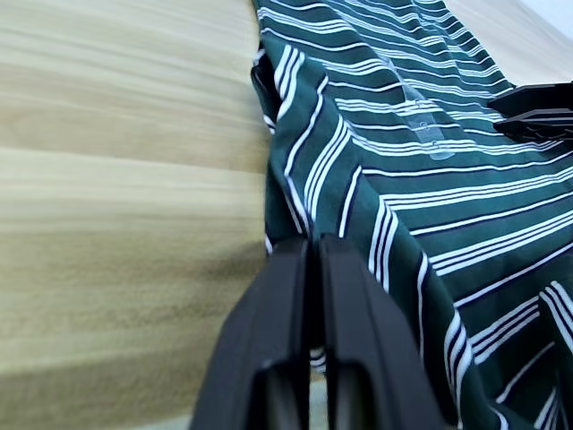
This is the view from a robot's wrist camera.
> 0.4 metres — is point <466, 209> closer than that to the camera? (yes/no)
Yes.
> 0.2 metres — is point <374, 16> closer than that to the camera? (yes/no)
No.
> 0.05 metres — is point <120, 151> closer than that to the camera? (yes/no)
No.
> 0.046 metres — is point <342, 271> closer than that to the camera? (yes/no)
No.
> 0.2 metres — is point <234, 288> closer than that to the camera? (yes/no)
Yes.
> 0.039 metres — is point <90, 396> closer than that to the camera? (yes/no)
No.
